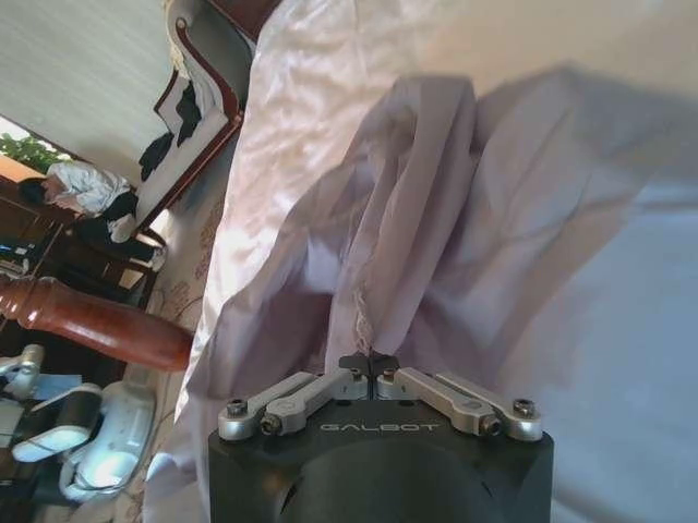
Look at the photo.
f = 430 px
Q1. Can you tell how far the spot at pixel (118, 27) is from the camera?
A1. 319.6 cm.

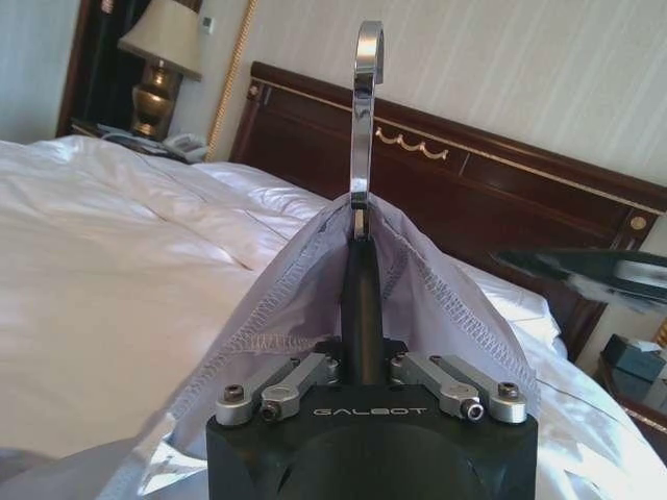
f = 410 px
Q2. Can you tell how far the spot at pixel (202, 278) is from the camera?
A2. 77.0 cm.

